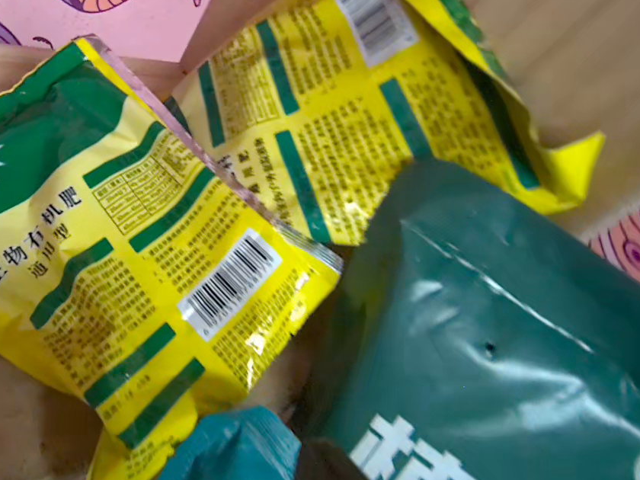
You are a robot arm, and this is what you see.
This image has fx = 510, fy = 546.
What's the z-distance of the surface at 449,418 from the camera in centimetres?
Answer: 18.1 centimetres.
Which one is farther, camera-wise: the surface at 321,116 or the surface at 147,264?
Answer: The surface at 321,116.
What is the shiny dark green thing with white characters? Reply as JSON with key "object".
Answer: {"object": "plastic bag"}
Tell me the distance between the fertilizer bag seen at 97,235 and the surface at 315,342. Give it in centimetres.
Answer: 9.6 centimetres.
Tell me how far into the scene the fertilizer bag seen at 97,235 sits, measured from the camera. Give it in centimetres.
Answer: 15.7 centimetres.
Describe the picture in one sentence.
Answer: Two yellow and green packets with Chinese text and barcodes lie beside a shiny dark green plastic bag with white lettering, with a bit of blue plastic at the bottom edge.
